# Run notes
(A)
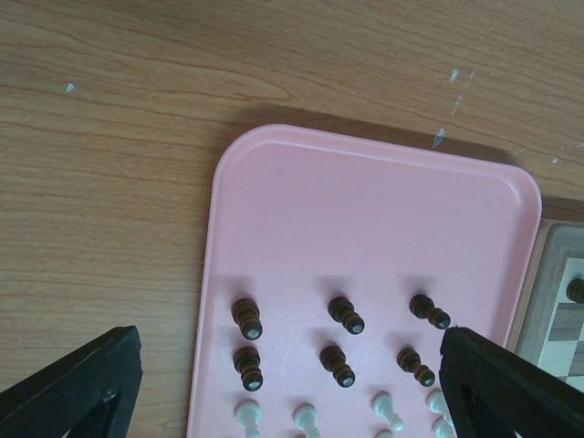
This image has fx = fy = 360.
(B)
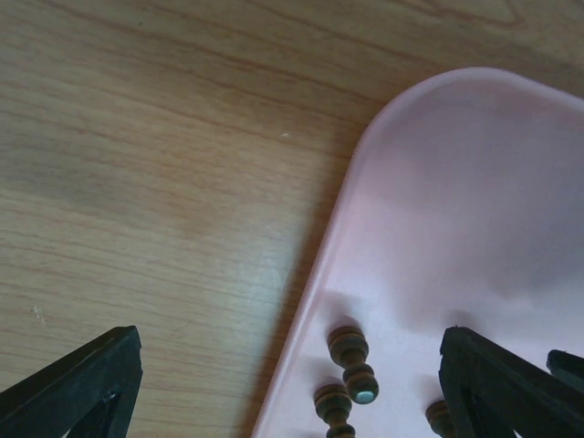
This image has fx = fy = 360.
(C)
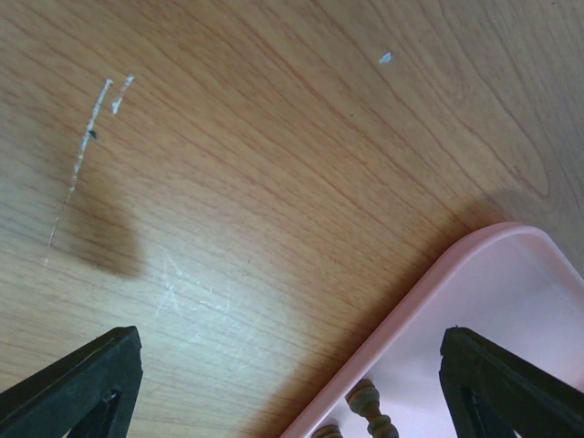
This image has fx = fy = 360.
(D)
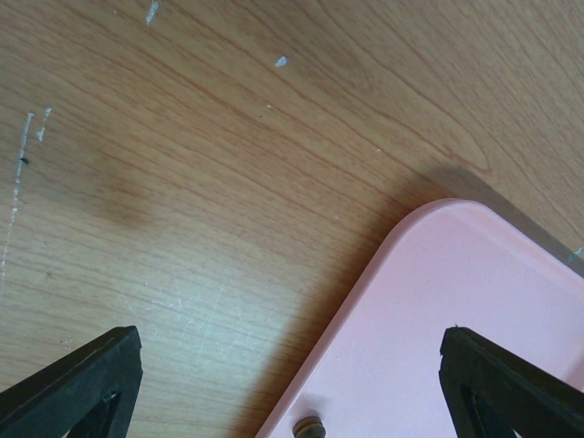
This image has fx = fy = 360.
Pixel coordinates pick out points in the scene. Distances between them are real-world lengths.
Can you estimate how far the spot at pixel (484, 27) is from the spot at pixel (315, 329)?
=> 5.6 inches
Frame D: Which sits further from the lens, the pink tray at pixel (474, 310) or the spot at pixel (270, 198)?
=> the pink tray at pixel (474, 310)
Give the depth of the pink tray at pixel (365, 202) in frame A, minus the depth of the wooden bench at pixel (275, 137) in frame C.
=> 4.4 inches
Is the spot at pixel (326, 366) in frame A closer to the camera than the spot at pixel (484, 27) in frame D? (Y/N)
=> N
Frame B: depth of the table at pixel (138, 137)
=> 4.3 inches
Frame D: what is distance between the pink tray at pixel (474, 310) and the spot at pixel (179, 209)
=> 6.5 inches
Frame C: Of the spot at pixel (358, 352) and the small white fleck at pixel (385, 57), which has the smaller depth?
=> the small white fleck at pixel (385, 57)
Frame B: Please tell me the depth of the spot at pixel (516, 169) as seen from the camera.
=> 4.8 inches
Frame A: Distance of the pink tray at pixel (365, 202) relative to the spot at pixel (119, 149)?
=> 5.5 inches
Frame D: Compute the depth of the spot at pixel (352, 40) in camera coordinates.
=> 4.8 inches
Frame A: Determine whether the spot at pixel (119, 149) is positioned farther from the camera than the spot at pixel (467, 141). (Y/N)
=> N
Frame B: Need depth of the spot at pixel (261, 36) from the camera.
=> 4.0 inches
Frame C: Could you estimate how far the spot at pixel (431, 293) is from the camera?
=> 5.4 inches
